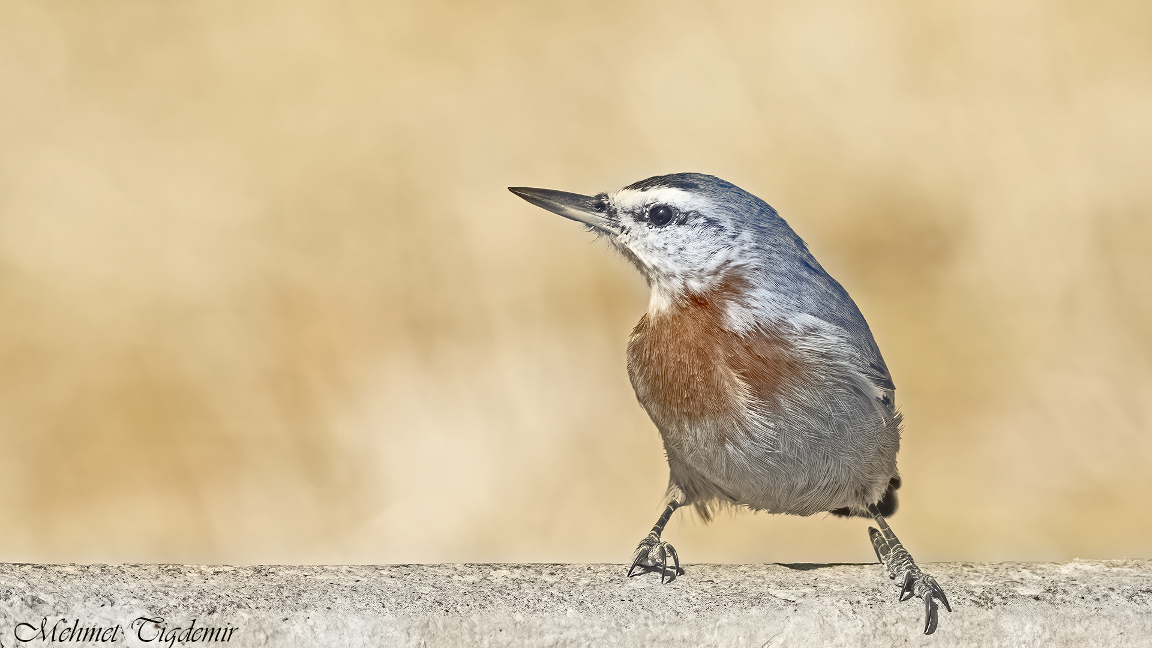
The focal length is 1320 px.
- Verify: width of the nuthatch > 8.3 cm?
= No
